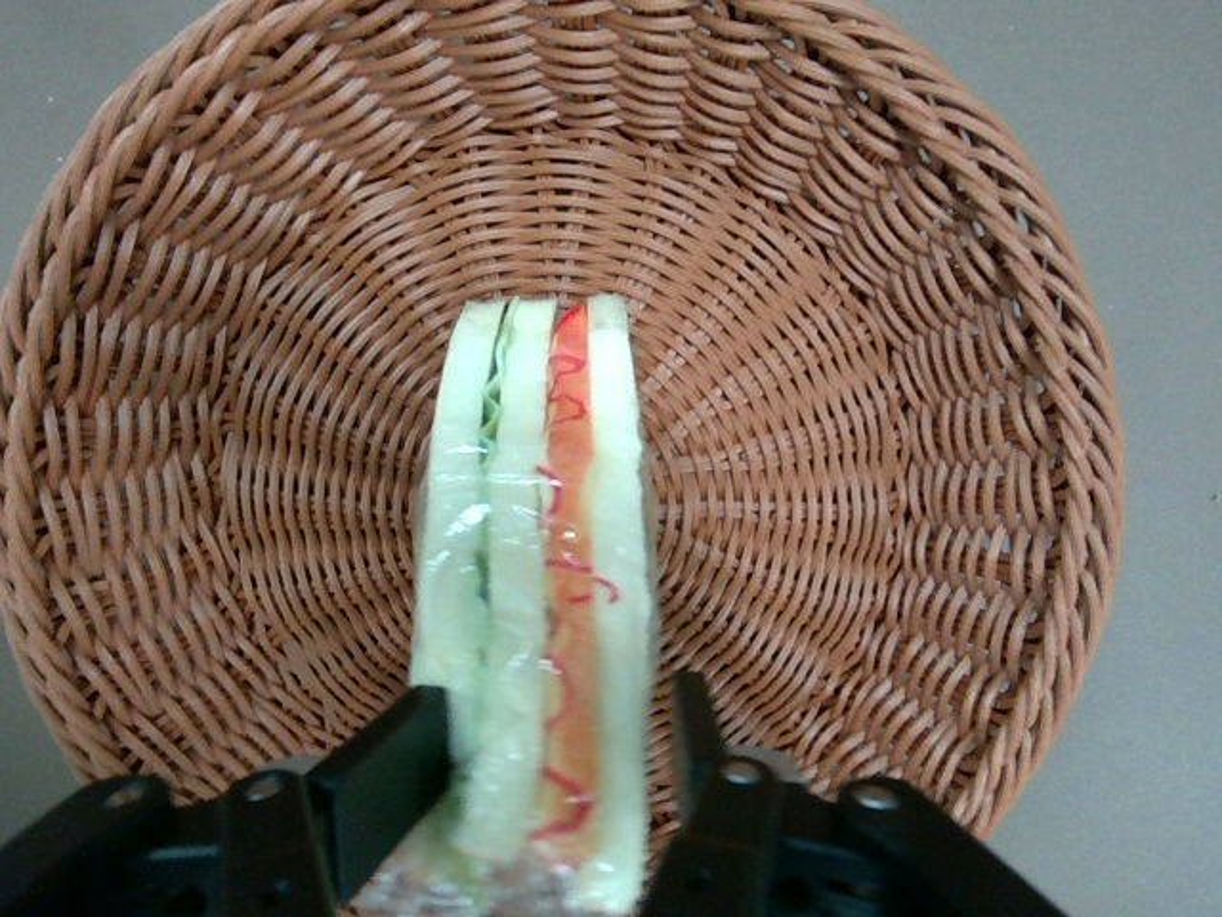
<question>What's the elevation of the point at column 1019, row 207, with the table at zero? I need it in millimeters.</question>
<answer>Its height is 57 millimeters.</answer>
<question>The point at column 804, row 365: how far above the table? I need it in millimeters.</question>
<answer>Its height is 15 millimeters.</answer>
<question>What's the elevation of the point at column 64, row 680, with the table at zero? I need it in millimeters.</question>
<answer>Its height is 49 millimeters.</answer>
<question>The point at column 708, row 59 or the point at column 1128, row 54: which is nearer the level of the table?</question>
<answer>The point at column 1128, row 54 is lower.</answer>
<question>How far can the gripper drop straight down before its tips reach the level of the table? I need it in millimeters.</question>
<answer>The tips are 85 millimeters up.</answer>
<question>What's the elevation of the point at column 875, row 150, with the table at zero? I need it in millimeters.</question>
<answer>It's 46 millimeters up.</answer>
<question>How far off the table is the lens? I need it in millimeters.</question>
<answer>It's 239 millimeters up.</answer>
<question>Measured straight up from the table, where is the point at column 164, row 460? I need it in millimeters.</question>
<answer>It's 20 millimeters up.</answer>
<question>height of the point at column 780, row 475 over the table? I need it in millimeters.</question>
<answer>Its height is 16 millimeters.</answer>
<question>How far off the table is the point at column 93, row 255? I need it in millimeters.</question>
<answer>Its height is 46 millimeters.</answer>
